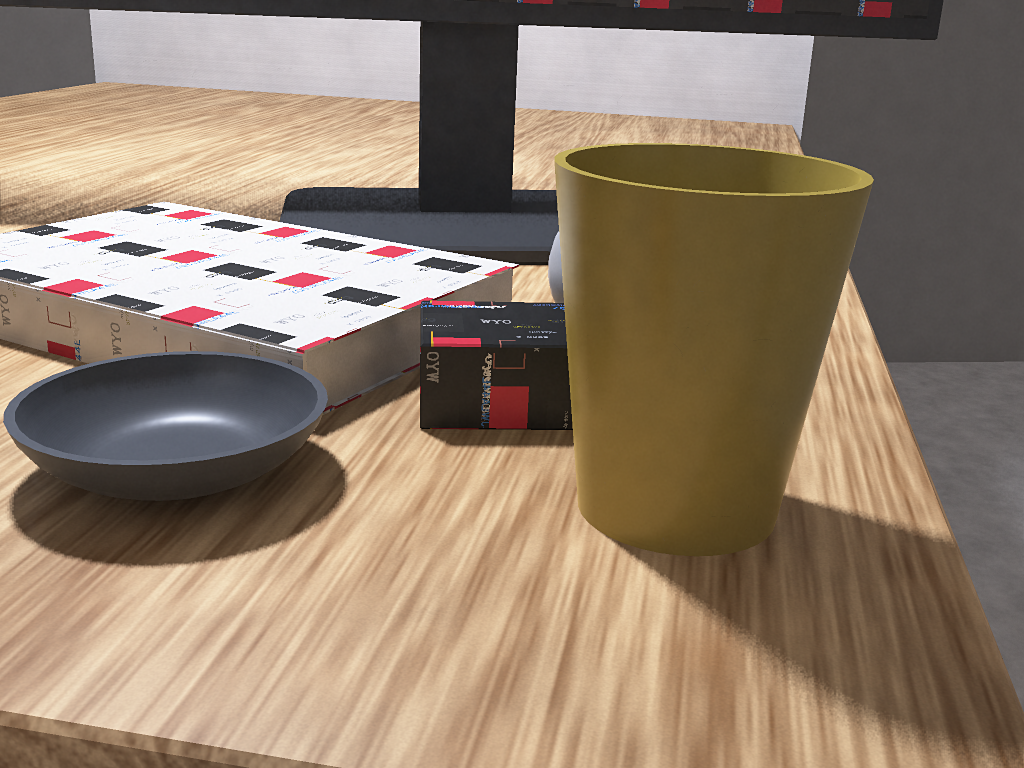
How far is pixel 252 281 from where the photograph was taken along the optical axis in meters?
0.440

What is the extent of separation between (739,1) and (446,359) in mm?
378

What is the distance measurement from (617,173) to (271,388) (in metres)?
0.132

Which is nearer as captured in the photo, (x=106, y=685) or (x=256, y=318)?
(x=106, y=685)

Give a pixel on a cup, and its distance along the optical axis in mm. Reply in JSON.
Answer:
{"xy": [697, 330], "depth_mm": 266}

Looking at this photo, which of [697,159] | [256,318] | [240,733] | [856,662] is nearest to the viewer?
[240,733]

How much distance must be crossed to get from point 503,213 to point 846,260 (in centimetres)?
40.7

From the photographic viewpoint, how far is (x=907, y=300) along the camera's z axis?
288.1 centimetres

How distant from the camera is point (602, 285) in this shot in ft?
0.900

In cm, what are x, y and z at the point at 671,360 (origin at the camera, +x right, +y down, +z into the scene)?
(3.9, -0.6, 27.1)

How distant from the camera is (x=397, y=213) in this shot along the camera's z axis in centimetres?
65.4

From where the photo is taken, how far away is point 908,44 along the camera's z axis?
264.4cm

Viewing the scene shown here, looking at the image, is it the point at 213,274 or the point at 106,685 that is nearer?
the point at 106,685

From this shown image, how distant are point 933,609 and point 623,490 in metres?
0.083

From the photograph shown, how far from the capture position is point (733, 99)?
1250 mm

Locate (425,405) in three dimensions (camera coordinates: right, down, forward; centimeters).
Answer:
(-2.9, 0.7, 36.8)

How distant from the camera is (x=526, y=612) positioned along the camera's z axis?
0.267m

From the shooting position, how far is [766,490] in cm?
29.5
